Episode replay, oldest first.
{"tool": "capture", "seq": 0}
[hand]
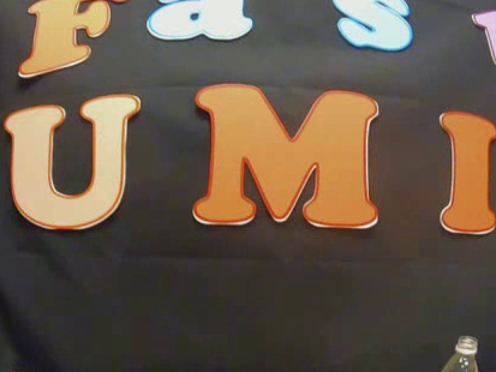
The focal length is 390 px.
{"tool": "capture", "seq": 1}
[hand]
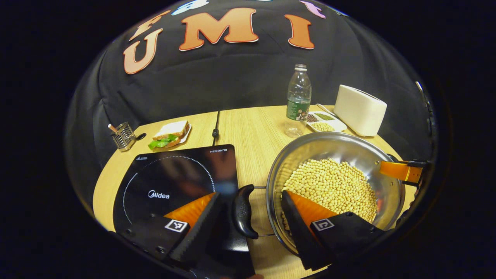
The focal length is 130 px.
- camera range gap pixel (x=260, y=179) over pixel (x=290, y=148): 3.3 cm.
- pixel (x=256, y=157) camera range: 25.7 cm.
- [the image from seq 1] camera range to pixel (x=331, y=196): 14.1 cm.
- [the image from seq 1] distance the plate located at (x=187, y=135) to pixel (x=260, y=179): 27.5 cm.
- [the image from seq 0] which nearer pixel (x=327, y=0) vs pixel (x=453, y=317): Pixel (x=453, y=317).
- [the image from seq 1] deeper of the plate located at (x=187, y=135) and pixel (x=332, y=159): The plate located at (x=187, y=135).
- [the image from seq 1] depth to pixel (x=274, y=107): 50.1 cm.
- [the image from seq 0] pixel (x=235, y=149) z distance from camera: 72.9 cm.
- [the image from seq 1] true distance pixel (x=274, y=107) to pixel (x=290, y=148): 37.5 cm.
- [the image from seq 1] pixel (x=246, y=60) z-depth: 43.8 cm.
